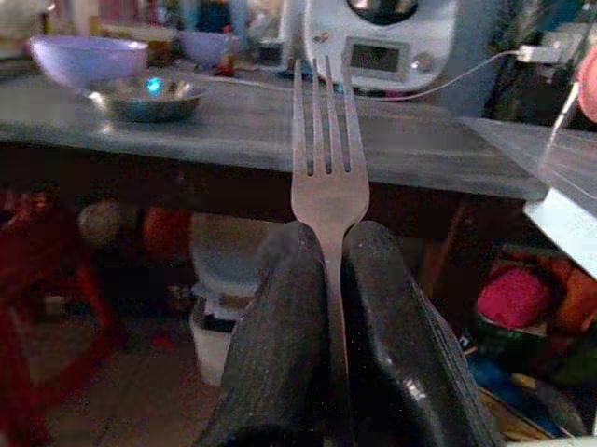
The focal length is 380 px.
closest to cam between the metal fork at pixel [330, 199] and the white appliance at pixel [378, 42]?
metal fork

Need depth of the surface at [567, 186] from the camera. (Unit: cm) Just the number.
38.5

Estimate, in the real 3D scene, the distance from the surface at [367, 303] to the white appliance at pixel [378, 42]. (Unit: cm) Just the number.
73.5

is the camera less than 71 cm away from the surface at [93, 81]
yes

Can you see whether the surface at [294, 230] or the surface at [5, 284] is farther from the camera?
surface at [5, 284]

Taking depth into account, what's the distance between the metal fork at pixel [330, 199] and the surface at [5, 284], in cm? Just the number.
69.9

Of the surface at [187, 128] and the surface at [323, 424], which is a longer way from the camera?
surface at [187, 128]

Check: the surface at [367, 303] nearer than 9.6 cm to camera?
yes

